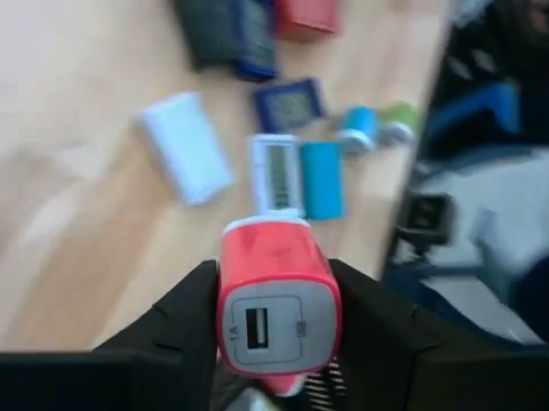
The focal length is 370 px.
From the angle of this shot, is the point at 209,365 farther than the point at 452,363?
Yes

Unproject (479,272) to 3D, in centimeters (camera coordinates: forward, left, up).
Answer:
(87.8, -46.2, -15.2)

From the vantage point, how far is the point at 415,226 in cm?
37.9

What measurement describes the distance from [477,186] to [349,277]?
4.390ft

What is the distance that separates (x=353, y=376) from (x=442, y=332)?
0.087 feet

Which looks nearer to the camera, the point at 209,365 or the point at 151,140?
the point at 209,365

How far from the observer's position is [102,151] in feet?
0.651

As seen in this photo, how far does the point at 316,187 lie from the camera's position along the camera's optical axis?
301 millimetres

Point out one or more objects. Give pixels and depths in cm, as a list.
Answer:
- red charger block (275,299): 8.1 cm

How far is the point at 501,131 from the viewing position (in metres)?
1.059

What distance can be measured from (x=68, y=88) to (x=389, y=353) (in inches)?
7.75

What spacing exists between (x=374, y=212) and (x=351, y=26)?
0.599ft

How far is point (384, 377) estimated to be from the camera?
7.1cm

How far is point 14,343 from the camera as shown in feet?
0.542

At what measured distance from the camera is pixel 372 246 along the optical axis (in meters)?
0.375

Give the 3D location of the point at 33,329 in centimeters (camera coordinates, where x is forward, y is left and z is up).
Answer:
(17.1, 11.9, -6.1)

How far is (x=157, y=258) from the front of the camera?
0.218 meters

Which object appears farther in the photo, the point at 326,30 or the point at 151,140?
the point at 326,30
